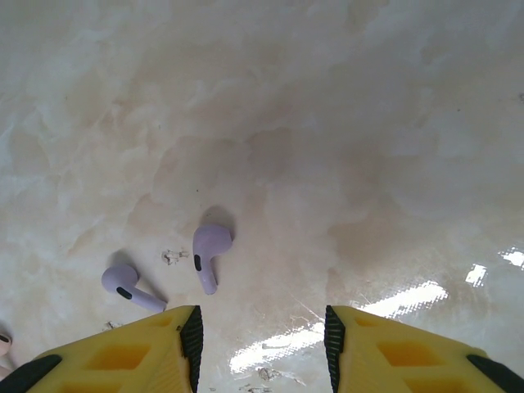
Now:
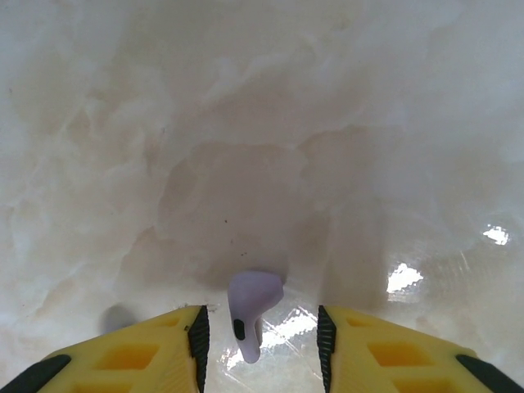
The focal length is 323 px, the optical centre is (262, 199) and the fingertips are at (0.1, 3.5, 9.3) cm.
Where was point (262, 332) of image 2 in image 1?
[219, 272]
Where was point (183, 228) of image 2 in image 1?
[169, 195]
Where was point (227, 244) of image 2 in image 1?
[197, 207]
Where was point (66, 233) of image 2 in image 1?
[93, 195]
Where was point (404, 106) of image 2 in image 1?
[314, 114]
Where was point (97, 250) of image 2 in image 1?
[112, 208]
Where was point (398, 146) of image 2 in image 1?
[310, 141]
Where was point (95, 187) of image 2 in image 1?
[114, 164]
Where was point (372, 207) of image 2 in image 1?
[295, 183]
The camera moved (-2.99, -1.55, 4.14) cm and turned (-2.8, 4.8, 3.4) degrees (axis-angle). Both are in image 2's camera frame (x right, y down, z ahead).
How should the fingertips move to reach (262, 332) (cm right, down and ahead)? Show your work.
Match in image 1: (219, 272)
Lens distortion: small
With the camera's turn undone = (219, 272) rotated by (2.8, -4.8, -3.4) degrees = (196, 260)
Disparity in y = 260 - 332 = -72 px
Pixels from centre = 260 - 199 = 61 px
Depth = (focal length × move down - pixels from centre × move ahead) / disparity = (323 × (-1.55) - 61 × 4.14) / (-72) = (-500.65 - 252.54) / (-72) = -753.19 / (-72) = 10.5 cm
Right of the camera = (x - centre x) × depth / focal length = (262 - 262) × 10.5 / 323 = 0.0 cm
Down from the camera = (y - centre y) × depth / focal length = (332 - 199) × 10.5 / 323 = 4.3 cm
From the fingertips = (right, down, depth) - fingertips = (0.0, 4.3, 10.5) - (0.1, 3.5, 9.3) = (-0.1, 0.8, 1.2) cm
If I closed now, would that point be between the fingertips? maybe
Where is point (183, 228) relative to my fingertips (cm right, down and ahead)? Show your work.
Match in image 1: (169, 195)
Lens distortion: small
With the camera's turn undone = (169, 195) rotated by (2.8, -4.8, -3.4) degrees = (138, 185)
Disparity in x = 138 - 183 = -45 px
Pixels from centre = 138 - 262 = -124 px
Depth = (focal length × move right - pixels from centre × move ahead) / disparity = (323 × (-2.99) - (-124) × 4.14) / (-45) = (-965.77 - (-513.36)) / (-45) = -452.41 / (-45) = 10.1 cm
Right of the camera = (x - centre x) × depth / focal length = (183 - 262) × 10.1 / 323 = -2.5 cm
Down from the camera = (y - centre y) × depth / focal length = (228 - 199) × 10.1 / 323 = 0.9 cm
From the fingertips = (right, down, depth) - fingertips = (-2.5, 0.9, 10.1) - (0.1, 3.5, 9.3) = (-2.6, -2.6, 0.8) cm
If I closed now, would that point be between the fingertips? no
